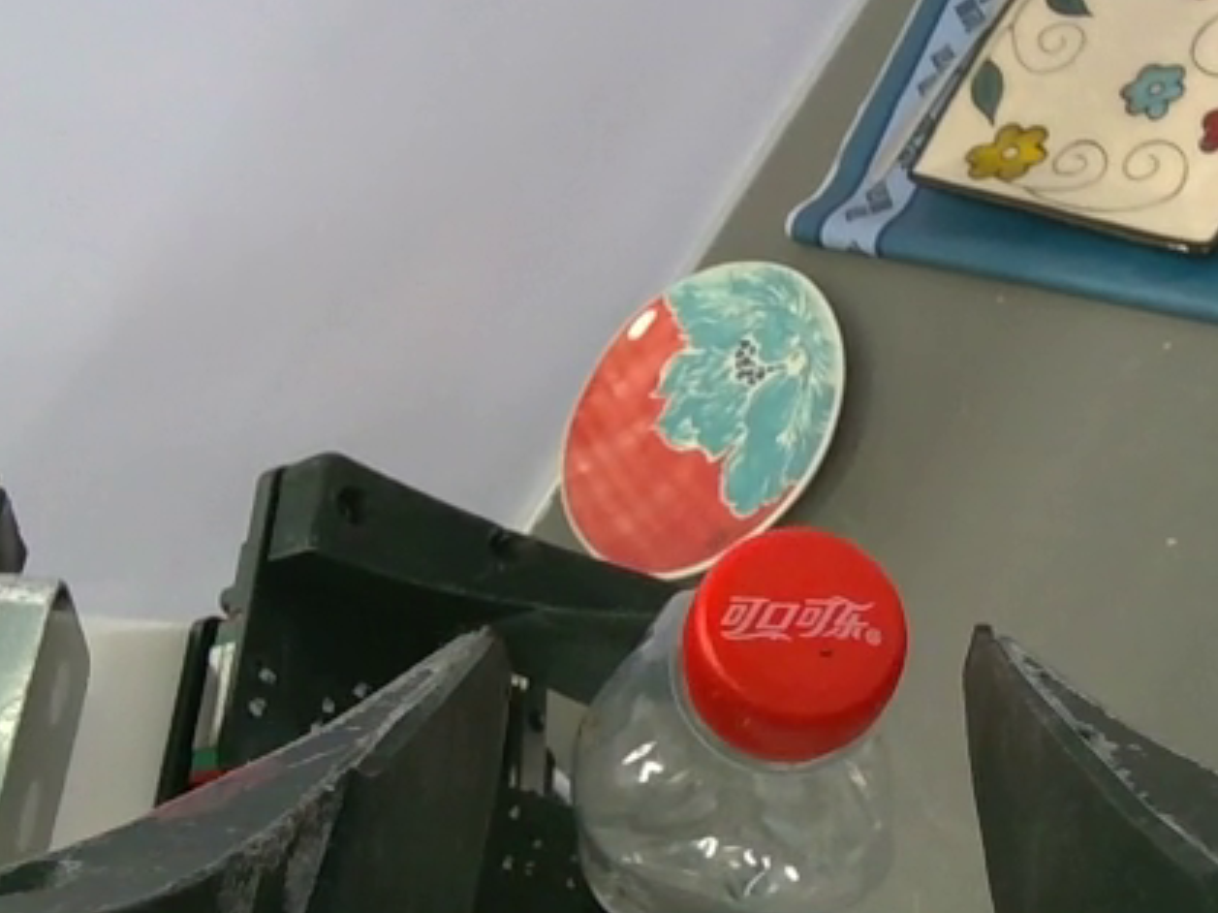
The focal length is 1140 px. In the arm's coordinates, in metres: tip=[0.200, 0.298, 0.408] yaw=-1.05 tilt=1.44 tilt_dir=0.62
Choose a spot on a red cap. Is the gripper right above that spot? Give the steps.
Red cap: at (795, 644)
Where the gripper would land: (735, 655)
Offset right in the picture ≈ 0.007 m
Offset up in the picture ≈ 0.000 m
Picture right, in the arm's axes = (cos(yaw), sin(yaw)) = (cos(-1.05), sin(-1.05)) = (0.498, -0.867)
Picture up, in the arm's axes = (-sin(yaw), cos(yaw)) = (0.867, 0.498)
Move = offset right × picture right + offset up × picture up = 0.007 × (0.498, -0.867) + 0.000 × (0.867, 0.498) = (0.003, -0.006) m
New position = tip + move = (0.200, 0.298) + (0.003, -0.006) = (0.203, 0.292) m
Distance to move = √(0.003² + (-0.006)²) = 0.007 m
Lined up (within 0.02 m)? 0.007 < 0.02, so yes
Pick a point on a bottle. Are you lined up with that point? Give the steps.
Bottle: at (716, 774)
Where the gripper would land: (735, 655)
Offset right in the picture ≈ -0.025 m
Offset up in the picture ≈ -0.004 m
Picture right, in the arm's axes = (cos(yaw), sin(yaw)) = (cos(-1.05), sin(-1.05)) = (0.498, -0.867)
Picture up, in the arm's axes = (-sin(yaw), cos(yaw)) = (0.867, 0.498)
Move = offset right × picture right + offset up × picture up = -0.025 × (0.498, -0.867) + (-0.004) × (0.867, 0.498) = (-0.016, 0.020) m
New position = tip + move = (0.200, 0.298) + (-0.016, 0.020) = (0.184, 0.318) m
Distance to move = √((-0.016)² + 0.020²) = 0.026 m
Lined up (within 0.02 m)? 0.026 ≥ 0.02, so no
